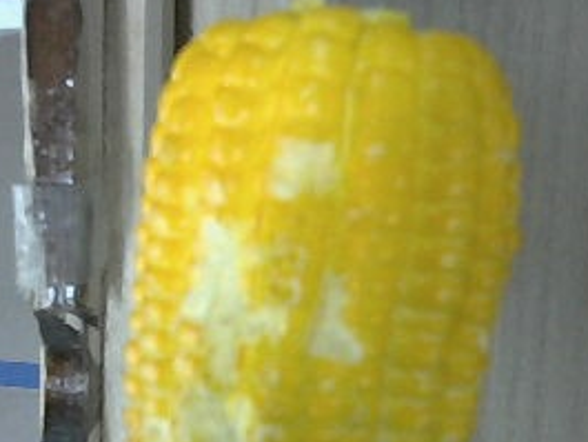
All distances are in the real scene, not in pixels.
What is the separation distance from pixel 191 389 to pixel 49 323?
9.3 cm

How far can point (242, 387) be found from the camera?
12.3cm

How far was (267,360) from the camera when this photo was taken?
12.2cm

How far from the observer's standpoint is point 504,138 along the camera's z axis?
0.13m

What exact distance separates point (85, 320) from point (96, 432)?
27mm

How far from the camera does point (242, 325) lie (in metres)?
0.12

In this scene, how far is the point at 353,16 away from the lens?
0.429 ft

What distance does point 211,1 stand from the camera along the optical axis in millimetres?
255

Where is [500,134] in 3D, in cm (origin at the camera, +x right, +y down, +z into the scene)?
(2.5, -1.1, 13.0)

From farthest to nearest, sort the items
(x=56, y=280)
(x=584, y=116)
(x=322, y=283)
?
(x=584, y=116) > (x=56, y=280) > (x=322, y=283)

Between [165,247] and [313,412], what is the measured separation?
0.090 ft

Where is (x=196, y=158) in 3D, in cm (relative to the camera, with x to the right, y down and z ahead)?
(-1.2, -0.8, 12.7)

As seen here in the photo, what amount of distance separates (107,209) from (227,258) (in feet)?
0.33

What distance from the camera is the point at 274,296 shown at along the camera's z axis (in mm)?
121

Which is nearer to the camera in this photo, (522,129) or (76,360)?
(76,360)

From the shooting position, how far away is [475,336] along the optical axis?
12.8cm

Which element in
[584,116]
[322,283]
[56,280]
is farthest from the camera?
[584,116]

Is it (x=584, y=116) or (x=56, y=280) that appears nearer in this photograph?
(x=56, y=280)

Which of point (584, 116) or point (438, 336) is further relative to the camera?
point (584, 116)

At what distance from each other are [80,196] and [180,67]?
0.228ft

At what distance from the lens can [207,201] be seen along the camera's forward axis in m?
0.12

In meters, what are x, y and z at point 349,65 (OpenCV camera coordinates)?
(0.007, -0.019, 0.125)
